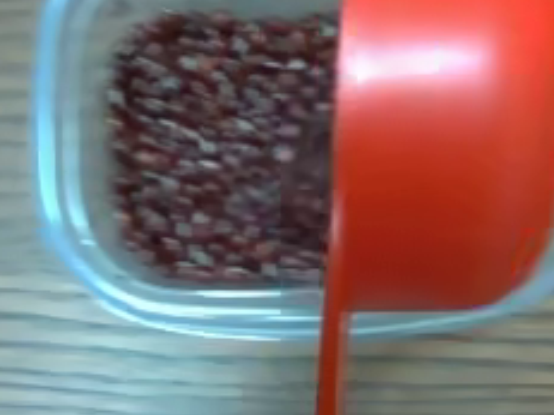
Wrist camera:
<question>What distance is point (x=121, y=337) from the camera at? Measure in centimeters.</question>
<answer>27.7 centimeters</answer>
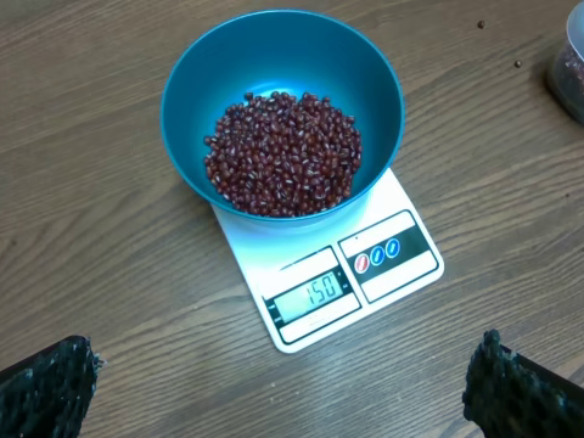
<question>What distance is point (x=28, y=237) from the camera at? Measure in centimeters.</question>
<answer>34.8 centimeters</answer>
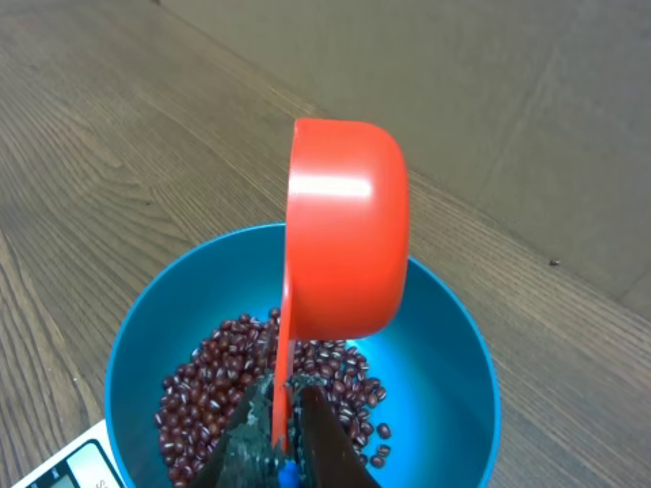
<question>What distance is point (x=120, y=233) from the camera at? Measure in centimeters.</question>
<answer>36.9 centimeters</answer>
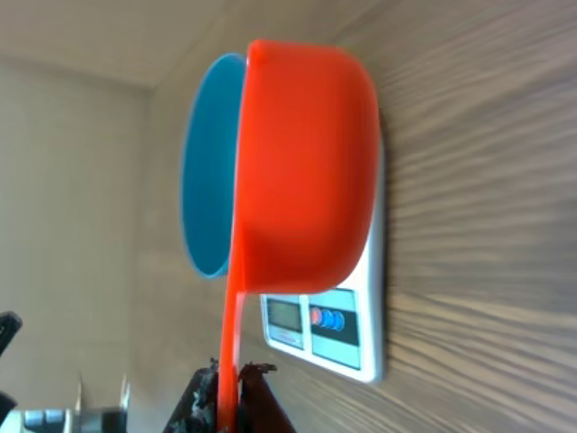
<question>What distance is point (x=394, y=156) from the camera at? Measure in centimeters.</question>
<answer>33.1 centimeters</answer>
